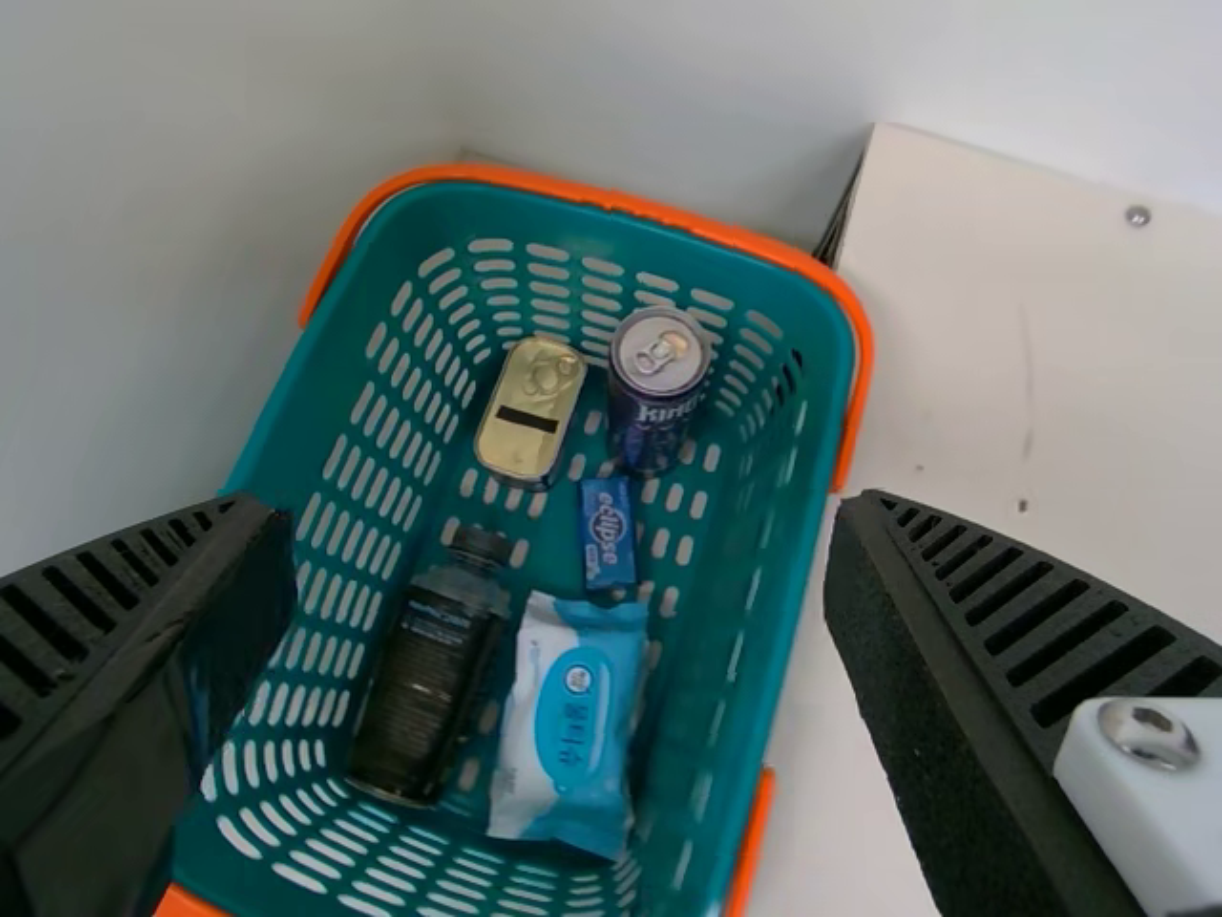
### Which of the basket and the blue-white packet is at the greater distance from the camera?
The blue-white packet.

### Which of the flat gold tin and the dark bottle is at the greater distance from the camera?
The flat gold tin.

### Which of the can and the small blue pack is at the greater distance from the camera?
The small blue pack.

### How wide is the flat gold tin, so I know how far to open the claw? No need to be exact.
About 0.05 m.

